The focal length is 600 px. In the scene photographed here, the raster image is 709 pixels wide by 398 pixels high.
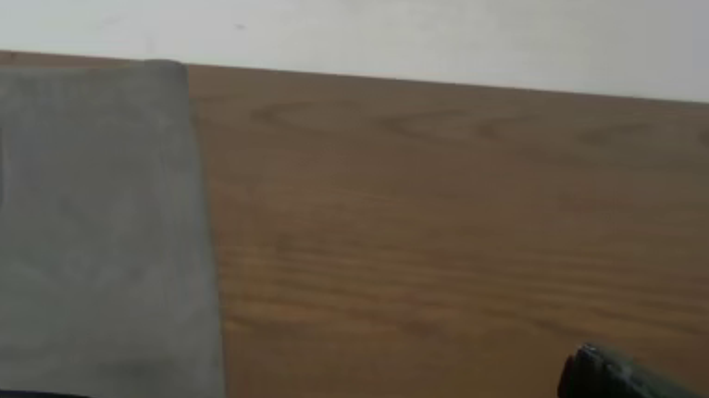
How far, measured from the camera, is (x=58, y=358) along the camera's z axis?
0.252m

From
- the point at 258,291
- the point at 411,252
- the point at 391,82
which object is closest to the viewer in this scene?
the point at 258,291

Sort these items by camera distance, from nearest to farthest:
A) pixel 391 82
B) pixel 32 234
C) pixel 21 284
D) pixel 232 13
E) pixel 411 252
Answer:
pixel 21 284 < pixel 32 234 < pixel 411 252 < pixel 232 13 < pixel 391 82

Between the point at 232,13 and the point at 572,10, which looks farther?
the point at 572,10

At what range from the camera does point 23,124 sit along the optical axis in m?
0.376

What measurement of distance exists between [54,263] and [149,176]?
0.091 metres

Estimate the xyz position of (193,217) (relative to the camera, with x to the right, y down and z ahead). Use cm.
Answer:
(-9.8, 1.1, 35.6)

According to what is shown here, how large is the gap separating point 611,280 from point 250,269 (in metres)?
0.235

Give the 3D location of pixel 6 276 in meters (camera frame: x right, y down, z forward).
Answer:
(-0.171, 0.039, 0.279)

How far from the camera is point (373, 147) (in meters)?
0.504

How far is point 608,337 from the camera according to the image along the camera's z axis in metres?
0.369

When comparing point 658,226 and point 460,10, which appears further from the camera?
point 460,10

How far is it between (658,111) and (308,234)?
464 millimetres

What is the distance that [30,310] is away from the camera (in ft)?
0.879

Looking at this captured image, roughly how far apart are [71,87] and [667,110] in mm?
600

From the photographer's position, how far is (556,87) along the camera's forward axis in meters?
0.679

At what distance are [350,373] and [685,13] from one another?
1.845 ft

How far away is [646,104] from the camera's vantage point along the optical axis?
26.99 inches

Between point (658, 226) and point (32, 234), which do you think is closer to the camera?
point (32, 234)

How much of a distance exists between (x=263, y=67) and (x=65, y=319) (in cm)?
38.5

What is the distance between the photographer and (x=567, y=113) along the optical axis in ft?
2.071

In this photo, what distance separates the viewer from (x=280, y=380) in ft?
0.974

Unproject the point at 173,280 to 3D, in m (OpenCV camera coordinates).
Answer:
(-0.098, 0.044, 0.318)
